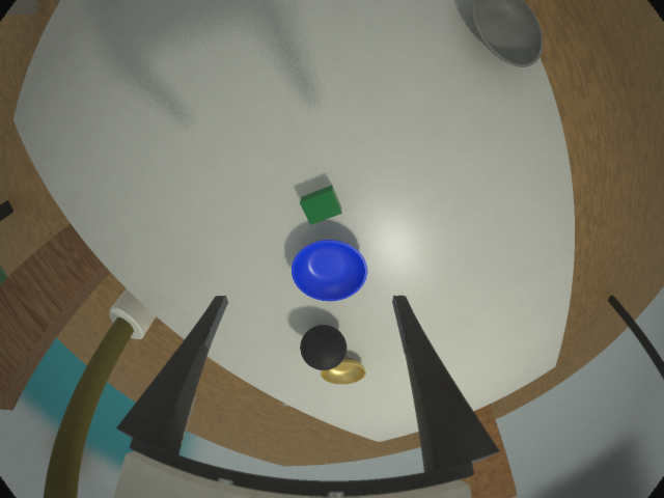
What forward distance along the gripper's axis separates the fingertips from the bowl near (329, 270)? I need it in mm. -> Still 134 millimetres.
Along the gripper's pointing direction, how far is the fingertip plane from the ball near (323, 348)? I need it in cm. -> Roughly 8.4 centimetres.
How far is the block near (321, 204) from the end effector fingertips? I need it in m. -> Around 0.122 metres, I'd say.
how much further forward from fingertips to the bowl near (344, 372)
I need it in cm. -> The bowl near (344, 372): 12.9 centimetres.
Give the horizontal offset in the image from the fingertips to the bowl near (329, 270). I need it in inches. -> 0.4 inches to the right to line up with the bowl near (329, 270).
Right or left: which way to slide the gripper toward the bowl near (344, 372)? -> From what I can see, right.
